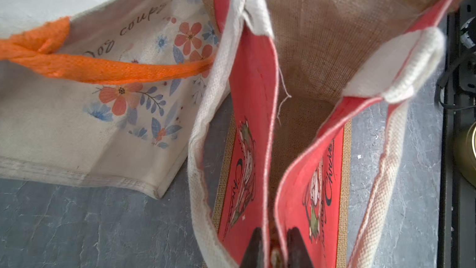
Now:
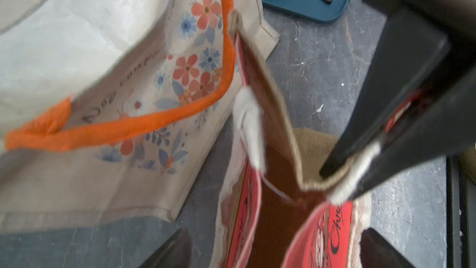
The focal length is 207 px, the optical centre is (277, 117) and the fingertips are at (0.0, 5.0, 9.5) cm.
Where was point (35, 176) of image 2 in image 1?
[15, 116]
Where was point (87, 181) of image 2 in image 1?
[72, 135]
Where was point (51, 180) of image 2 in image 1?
[33, 125]
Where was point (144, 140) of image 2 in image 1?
[138, 104]
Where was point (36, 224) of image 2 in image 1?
[10, 171]
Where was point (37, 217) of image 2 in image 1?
[12, 164]
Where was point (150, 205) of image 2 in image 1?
[137, 178]
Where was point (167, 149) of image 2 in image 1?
[160, 119]
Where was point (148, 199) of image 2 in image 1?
[135, 171]
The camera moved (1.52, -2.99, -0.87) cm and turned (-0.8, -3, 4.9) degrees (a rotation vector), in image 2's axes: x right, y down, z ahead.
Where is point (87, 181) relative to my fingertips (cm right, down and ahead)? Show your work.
In image 1: (72, 135)
Lens distortion: small, but non-square pixels can throw off triangulation
Depth ~ 19.3 cm
Right of the camera ~ -17.8 cm
Down from the camera ~ 5.6 cm
From the fingertips = (right, down, depth) - fingertips = (-17.8, 5.6, 19.3) - (0.0, 5.0, 9.5) = (-17.8, 0.6, 9.8) cm
If I closed now, would that point be between the fingertips? no
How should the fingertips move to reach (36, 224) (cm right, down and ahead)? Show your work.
In image 1: (10, 171)
Lens distortion: small, but non-square pixels can throw off triangulation
Depth ~ 16.0 cm
Right of the camera ~ -18.7 cm
Down from the camera ~ 7.8 cm
From the fingertips = (right, down, depth) - fingertips = (-18.7, 7.8, 16.0) - (0.0, 5.0, 9.5) = (-18.7, 2.8, 6.5) cm
If I closed now, would that point be between the fingertips? no
